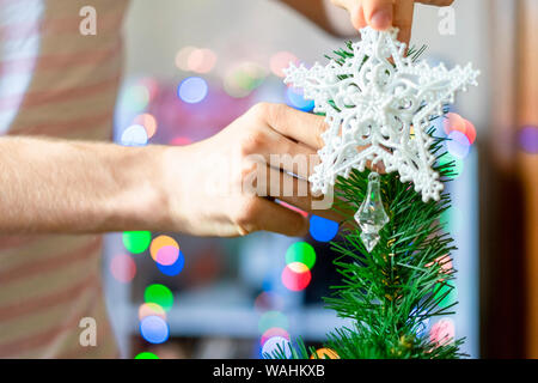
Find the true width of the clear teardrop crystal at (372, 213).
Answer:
Roughly 1.8 centimetres.
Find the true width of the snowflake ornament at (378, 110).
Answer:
Roughly 10.8 centimetres.
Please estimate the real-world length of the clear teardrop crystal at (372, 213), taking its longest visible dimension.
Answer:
Roughly 4.5 centimetres.
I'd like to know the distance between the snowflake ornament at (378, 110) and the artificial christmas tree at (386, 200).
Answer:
Roughly 6.9 centimetres.
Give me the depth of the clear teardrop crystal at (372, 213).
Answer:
Roughly 46.3 centimetres.
